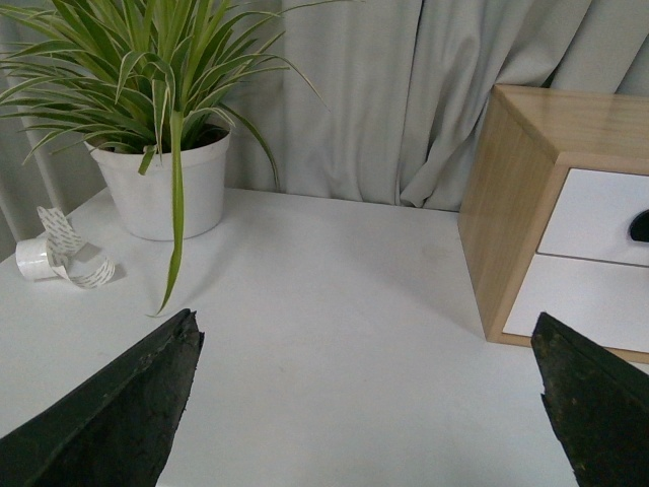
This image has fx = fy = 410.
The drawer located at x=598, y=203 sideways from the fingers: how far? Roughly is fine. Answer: 208 mm right
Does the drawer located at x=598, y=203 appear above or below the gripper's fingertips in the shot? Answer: above
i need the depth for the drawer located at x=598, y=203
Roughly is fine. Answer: 318 mm
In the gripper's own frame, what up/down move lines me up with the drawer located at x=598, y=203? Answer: 61 mm down
